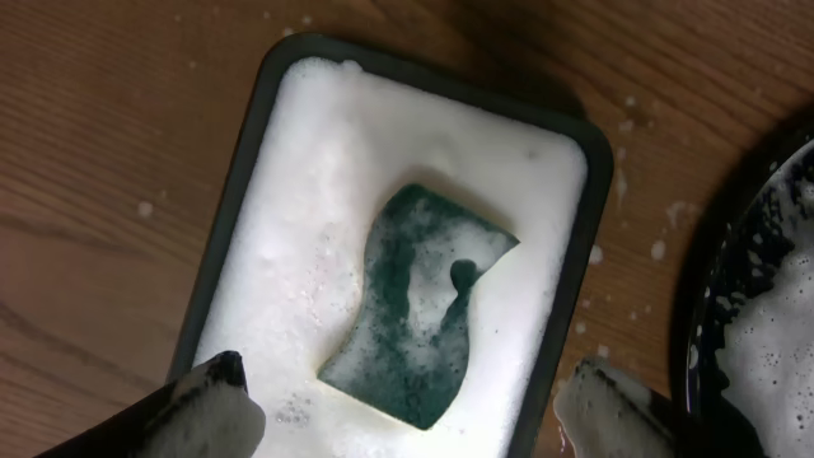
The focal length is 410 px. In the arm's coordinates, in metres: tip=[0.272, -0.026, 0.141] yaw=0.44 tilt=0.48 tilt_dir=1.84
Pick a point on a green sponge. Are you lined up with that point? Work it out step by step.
Green sponge: at (420, 305)
Going straight down, the gripper lands at: (389, 300)
Gap right in the picture ≈ 0.015 m
Gap up in the picture ≈ -0.003 m
Picture right, in the arm's axes = (cos(yaw), sin(yaw)) = (cos(0.44), sin(0.44)) = (0.905, 0.426)
Picture up, in the arm's axes = (-sin(yaw), cos(yaw)) = (-0.426, 0.905)
Move = gap right × picture right + gap up × picture up = 0.015 × (0.905, 0.426) + (-0.003) × (-0.426, 0.905) = (0.015, 0.004) m
New position = tip + move = (0.272, -0.026) + (0.015, 0.004) = (0.287, -0.022) m
Length of the move = √(0.015² + 0.004²) = 0.016 m
Lined up (within 0.02 m)? 0.016 < 0.02, so yes
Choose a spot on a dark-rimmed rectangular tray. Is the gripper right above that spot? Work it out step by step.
Dark-rimmed rectangular tray: at (242, 191)
Going straight down, the gripper lands at: (389, 300)
Gap right in the picture ≈ -0.078 m
Gap up in the picture ≈ 0.055 m
Picture right, in the arm's axes = (cos(yaw), sin(yaw)) = (cos(0.44), sin(0.44)) = (0.905, 0.426)
Picture up, in the arm's axes = (-sin(yaw), cos(yaw)) = (-0.426, 0.905)
Move = gap right × picture right + gap up × picture up = -0.078 × (0.905, 0.426) + 0.055 × (-0.426, 0.905) = (-0.094, 0.017) m
New position = tip + move = (0.272, -0.026) + (-0.094, 0.017) = (0.178, -0.009) m
Length of the move = √((-0.094)² + 0.017²) = 0.096 m
Lined up (within 0.02 m)? 0.096 ≥ 0.02, so no
